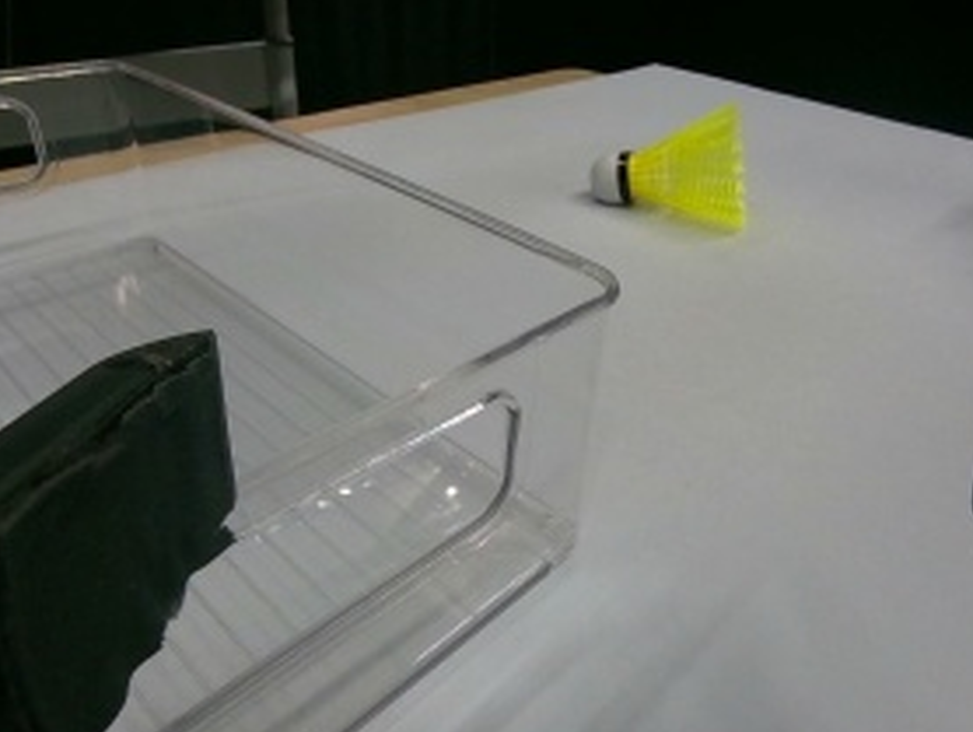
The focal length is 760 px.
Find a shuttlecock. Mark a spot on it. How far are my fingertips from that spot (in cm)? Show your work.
Where the fingertips would meet: at (597, 387), depth: about 11.4 cm
Shuttlecock: at (677, 173), depth: about 39.3 cm
Ahead = object depth - fingertip depth = 39.3 - 11.4 = 27.9 cm
Right of the fingertips: about 6.5 cm
Down from the fingertips: about -9.2 cm
Distance = sqrt(ahead^2 + right^2 + down^2) = sqrt(27.9^2 + 6.5^2 + (-9.2)^2) = 30.1 cm
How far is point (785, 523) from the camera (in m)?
0.218
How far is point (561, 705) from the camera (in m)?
0.166
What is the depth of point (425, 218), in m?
0.202
